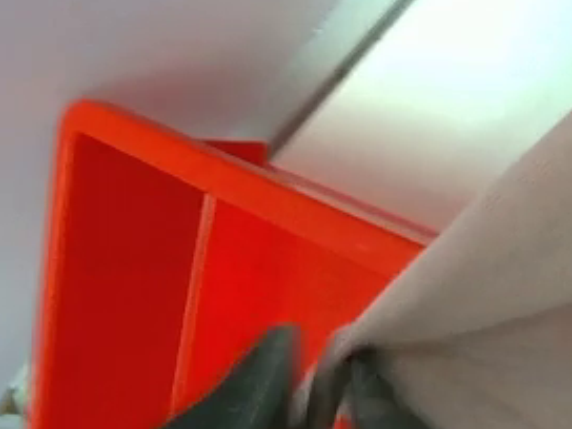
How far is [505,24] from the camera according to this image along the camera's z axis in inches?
11.64

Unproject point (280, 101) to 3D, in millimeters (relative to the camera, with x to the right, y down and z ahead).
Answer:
(-2, -53, 395)

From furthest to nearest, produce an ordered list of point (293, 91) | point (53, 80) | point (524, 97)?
point (293, 91)
point (53, 80)
point (524, 97)

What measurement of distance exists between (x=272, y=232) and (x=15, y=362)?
27.4 cm

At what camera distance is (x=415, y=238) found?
0.242 meters

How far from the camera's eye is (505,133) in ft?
0.977

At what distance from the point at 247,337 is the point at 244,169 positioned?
135 millimetres

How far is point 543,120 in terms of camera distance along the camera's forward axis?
0.286m

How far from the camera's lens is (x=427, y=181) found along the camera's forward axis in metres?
0.323

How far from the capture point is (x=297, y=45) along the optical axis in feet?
1.255

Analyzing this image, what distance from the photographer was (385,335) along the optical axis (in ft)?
0.445

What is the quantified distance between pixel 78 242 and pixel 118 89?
2.77 inches

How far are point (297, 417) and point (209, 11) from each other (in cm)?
24.8

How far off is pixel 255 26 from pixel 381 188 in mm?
91

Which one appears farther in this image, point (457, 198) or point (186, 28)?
point (186, 28)

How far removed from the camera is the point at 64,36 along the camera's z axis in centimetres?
32.3

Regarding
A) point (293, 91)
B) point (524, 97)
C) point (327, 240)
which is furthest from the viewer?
point (293, 91)

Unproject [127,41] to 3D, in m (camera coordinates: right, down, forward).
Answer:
(-0.063, -0.069, 0.340)

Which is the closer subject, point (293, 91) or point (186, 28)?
point (186, 28)

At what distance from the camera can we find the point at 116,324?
0.402 m

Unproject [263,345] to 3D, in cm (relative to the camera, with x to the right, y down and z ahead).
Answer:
(-0.3, 2.1, 13.4)

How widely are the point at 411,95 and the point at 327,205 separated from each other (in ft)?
0.303
